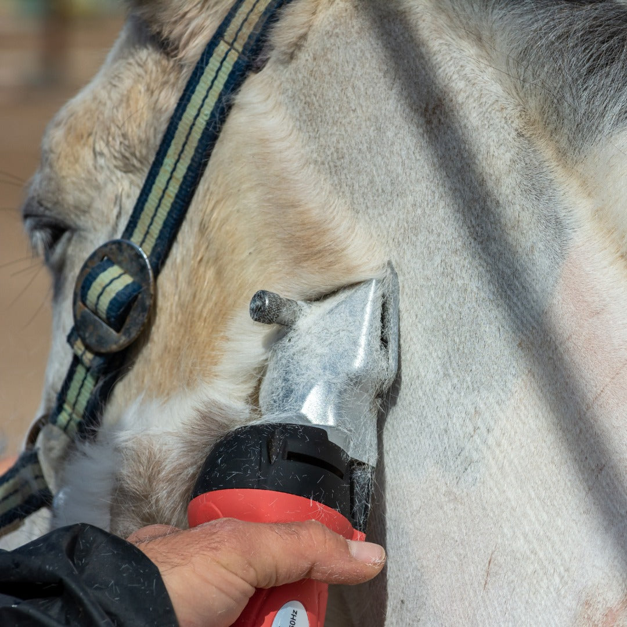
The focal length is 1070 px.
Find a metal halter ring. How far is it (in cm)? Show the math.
Location: (139, 308)
Endpoints: (101, 352), (131, 242)
Apparent size = sqrt((131 - 101)**2 + (352 - 242)**2) = 114 px
Actual size ~ 5.4 cm
Distance = focal length * actual size / apparent size = 1070 * 5.4 / 114 = 50.7 cm
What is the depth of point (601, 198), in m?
0.398
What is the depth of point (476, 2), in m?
0.428
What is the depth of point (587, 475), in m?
0.383
